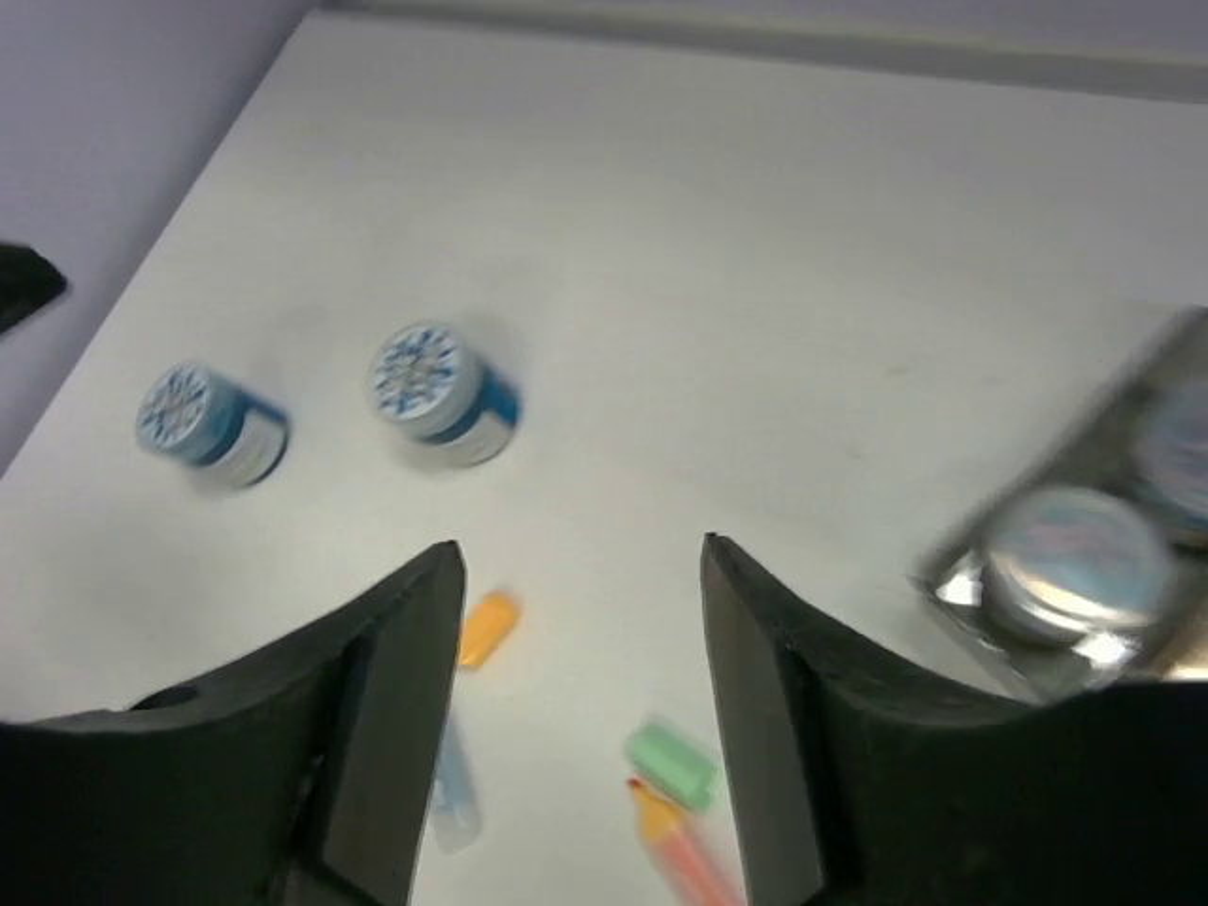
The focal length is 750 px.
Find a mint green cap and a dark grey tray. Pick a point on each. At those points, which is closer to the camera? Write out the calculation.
Mint green cap: at (661, 754), depth ≈ 35.9 cm
Dark grey tray: at (1097, 453), depth ≈ 31.1 cm
Compare the depths: 31.1 < 35.9
Answer: dark grey tray
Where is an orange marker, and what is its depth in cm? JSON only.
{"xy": [665, 831], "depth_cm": 34.6}
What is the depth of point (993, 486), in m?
0.353
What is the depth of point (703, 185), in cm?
48.1
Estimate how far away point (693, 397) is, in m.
0.428
